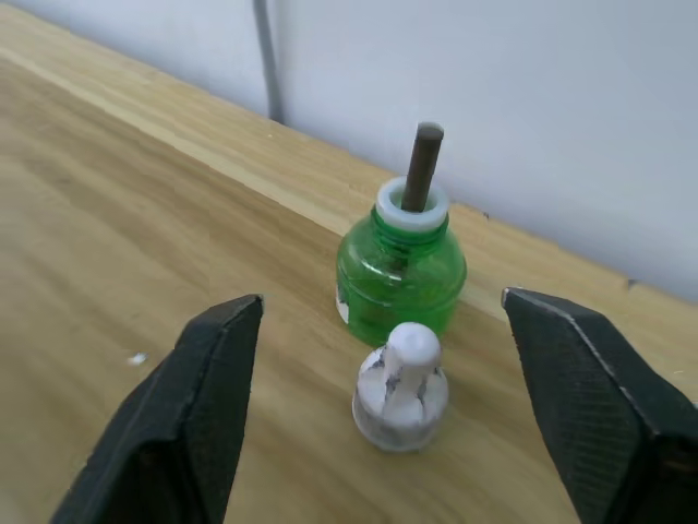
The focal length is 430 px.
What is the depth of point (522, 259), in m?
0.184
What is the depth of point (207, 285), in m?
0.168
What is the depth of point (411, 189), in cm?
11.9
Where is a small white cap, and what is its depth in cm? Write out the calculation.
Position in the image: (401, 391)
Opposite edges: (358, 377), (448, 395)
Span in pixels = √((448 - 358)² + (395 - 377)²) = 92 px
Actual span ≈ 2.6 cm
Distance from the camera = focal length · actual span / span in pixels = 430 · 2.6 / 92 = 12.2 cm
